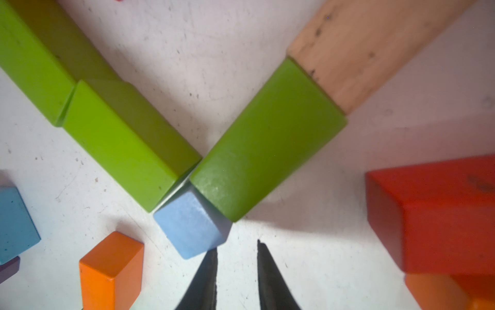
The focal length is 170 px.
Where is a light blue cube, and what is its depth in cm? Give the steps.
Pixel: (190, 227)
Endpoints: (169, 199), (214, 248)
Size in pixels = sqrt((214 - 169)^2 + (248 - 199)^2) = 67 px
True size ≈ 3.1 cm
Distance = focal length * true size / size in pixels = 170 * 3.1 / 67 = 7.9 cm
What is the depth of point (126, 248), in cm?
13.5
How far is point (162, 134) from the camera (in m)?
0.092
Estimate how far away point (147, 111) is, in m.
0.094
